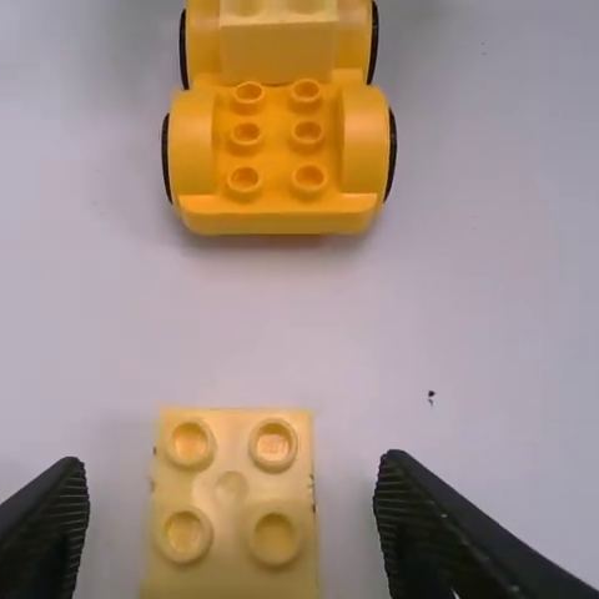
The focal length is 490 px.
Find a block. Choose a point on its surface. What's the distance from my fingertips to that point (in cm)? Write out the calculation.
Where the fingertips would meet: pixel (232, 481), depth ≈ 9.5 cm
Block: pixel (232, 498), depth ≈ 9.2 cm
Forward = object depth − fingertip depth = 9.2 − 9.5 = -0.3 cm
Right of the fingertips ≈ 0.0 cm
Down from the fingertips ≈ 0.2 cm
Total distance = √(forward² + right² + down²) = √((-0.3)² + 0.0² + 0.2²) = 0.4 cm
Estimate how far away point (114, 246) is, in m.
0.15
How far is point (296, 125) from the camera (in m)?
0.13
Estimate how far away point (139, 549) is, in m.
0.11
